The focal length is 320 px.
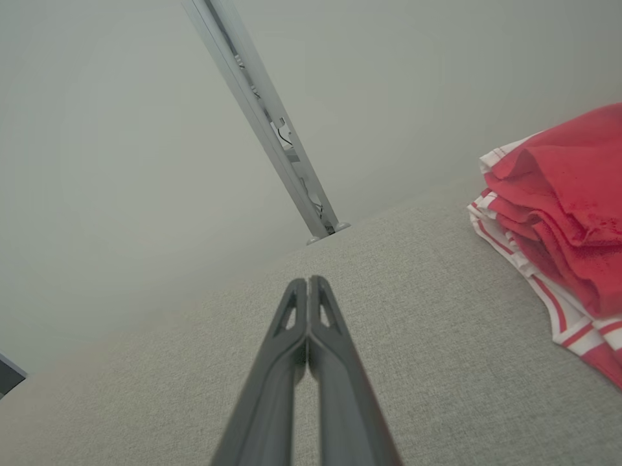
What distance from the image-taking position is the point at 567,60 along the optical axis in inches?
24.36

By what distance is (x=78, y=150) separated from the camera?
660 millimetres

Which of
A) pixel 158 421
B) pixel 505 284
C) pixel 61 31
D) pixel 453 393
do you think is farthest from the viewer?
pixel 61 31

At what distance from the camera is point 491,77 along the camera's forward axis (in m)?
0.63

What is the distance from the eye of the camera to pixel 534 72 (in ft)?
2.06

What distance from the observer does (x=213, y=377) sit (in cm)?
29.6

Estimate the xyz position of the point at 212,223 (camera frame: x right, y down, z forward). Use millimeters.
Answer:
(-231, -21, 742)

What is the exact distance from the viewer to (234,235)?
29.78 inches

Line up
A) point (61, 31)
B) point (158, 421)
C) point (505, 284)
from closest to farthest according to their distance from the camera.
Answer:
point (505, 284) < point (158, 421) < point (61, 31)

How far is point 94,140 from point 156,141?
0.13 meters

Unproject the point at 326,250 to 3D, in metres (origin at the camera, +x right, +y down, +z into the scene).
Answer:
(0.020, 0.023, 0.421)

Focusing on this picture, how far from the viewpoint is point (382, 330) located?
9.76 inches

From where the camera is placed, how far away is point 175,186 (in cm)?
70.3

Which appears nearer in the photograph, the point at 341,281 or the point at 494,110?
the point at 341,281

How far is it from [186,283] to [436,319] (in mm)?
702

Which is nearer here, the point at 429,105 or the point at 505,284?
the point at 505,284

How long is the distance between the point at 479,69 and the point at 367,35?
0.22 metres

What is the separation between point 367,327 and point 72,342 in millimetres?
965

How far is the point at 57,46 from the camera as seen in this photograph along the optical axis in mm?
588

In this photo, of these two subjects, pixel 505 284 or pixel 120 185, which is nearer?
pixel 505 284

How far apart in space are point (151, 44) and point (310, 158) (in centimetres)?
36.1

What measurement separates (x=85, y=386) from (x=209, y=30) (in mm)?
623

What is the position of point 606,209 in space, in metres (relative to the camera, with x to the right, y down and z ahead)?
(0.174, -0.014, 0.186)
